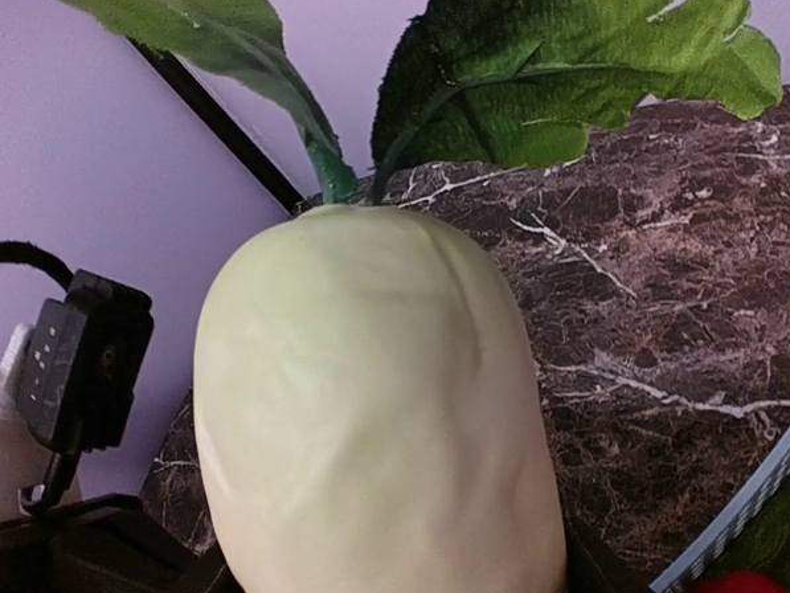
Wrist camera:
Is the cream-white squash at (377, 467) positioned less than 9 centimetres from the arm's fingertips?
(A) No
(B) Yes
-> B
